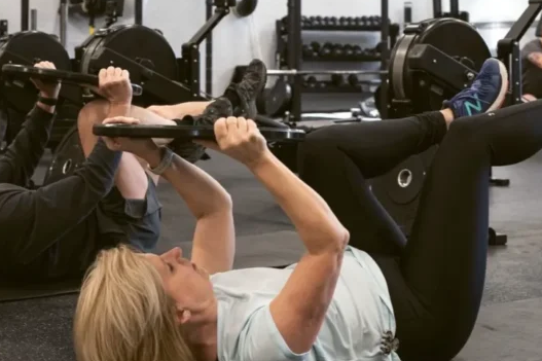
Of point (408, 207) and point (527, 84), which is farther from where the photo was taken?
point (527, 84)

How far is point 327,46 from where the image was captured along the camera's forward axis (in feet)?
31.6

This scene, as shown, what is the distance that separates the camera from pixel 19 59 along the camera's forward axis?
528cm

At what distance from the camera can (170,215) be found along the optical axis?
4.80 metres

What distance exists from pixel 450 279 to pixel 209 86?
618 cm

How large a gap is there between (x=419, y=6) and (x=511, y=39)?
23.6 feet

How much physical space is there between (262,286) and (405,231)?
1.86 m

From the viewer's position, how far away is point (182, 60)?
5.48 m

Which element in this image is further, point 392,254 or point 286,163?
point 286,163

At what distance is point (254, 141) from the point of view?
5.17ft

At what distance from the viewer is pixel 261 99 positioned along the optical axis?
26.5ft

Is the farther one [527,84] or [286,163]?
[527,84]

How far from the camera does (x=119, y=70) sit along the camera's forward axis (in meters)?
2.49

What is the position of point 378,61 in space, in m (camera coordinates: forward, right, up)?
(9.90, 1.15, 1.27)

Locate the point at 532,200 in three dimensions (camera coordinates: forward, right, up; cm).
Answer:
(533, 149, -11)

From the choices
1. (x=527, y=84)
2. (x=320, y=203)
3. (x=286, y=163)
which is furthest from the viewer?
(x=527, y=84)

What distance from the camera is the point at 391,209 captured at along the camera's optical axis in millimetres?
3743

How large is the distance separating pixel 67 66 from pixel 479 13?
235 inches

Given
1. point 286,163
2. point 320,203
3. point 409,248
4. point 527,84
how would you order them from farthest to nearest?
point 527,84
point 286,163
point 409,248
point 320,203

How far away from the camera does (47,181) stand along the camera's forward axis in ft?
11.3

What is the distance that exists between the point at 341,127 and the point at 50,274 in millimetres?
1401

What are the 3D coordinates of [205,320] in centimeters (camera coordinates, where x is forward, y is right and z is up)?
(175, -12, -26)

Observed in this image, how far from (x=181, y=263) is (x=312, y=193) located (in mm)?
308
